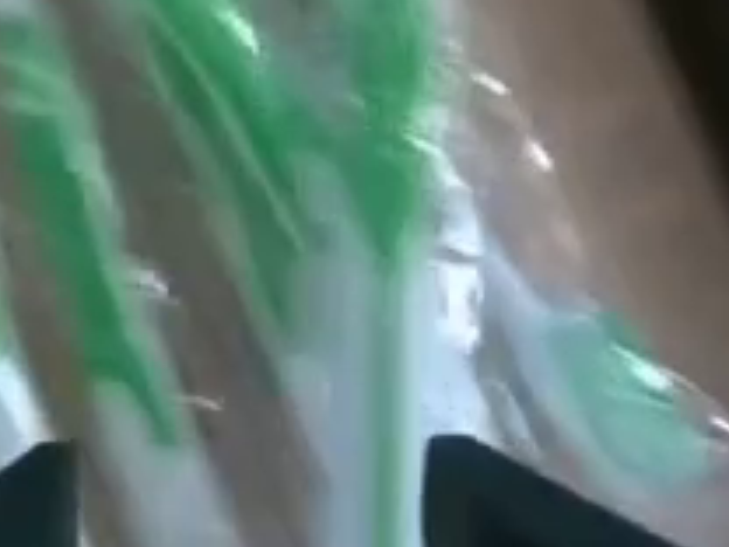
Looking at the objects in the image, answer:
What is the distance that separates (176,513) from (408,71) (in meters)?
0.062

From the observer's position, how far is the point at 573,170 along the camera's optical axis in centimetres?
17.6

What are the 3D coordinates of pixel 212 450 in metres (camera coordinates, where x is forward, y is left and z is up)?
(0.143, 0.020, -0.023)

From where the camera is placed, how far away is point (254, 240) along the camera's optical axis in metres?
0.143

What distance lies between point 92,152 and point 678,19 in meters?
0.092

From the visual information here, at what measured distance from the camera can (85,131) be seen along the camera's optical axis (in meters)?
0.140

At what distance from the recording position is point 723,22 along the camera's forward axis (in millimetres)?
178

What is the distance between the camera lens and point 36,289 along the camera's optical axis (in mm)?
140

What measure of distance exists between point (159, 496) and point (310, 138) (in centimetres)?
4.9

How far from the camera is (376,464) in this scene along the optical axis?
0.462 ft

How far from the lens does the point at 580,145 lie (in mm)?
177

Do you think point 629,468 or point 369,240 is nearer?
point 369,240

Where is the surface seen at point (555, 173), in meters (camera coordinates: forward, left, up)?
(0.174, -0.027, 0.015)

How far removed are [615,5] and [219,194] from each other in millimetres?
73

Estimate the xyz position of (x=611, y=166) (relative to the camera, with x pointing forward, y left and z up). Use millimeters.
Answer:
(179, -36, 16)

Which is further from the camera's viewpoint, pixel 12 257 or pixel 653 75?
pixel 653 75

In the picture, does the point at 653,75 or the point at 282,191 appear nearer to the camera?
the point at 282,191

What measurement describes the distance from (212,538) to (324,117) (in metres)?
0.055

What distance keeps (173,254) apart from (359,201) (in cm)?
2.4

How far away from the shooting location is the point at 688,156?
18.3cm

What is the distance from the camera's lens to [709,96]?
18.2cm
